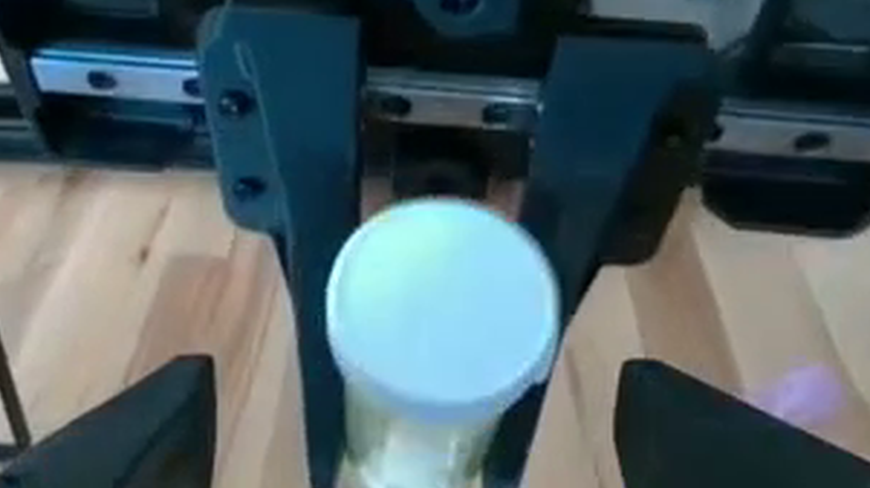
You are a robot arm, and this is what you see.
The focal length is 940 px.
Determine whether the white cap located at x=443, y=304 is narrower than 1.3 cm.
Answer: no
